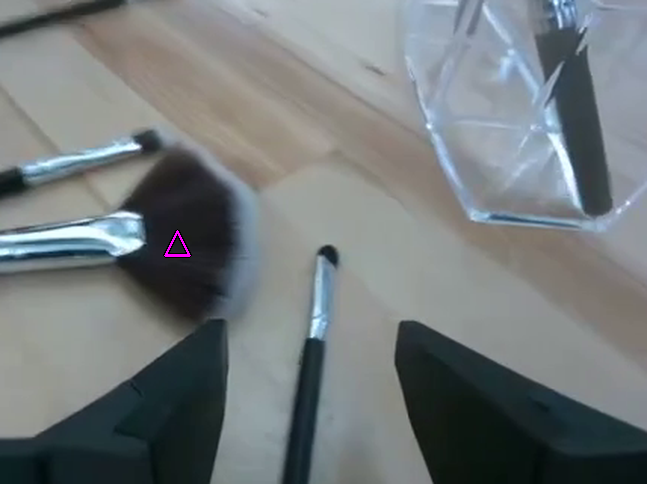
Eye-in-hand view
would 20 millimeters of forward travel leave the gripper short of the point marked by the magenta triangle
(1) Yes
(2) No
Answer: 1
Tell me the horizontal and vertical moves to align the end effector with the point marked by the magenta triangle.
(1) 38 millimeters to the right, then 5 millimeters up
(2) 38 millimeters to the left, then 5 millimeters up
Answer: 2
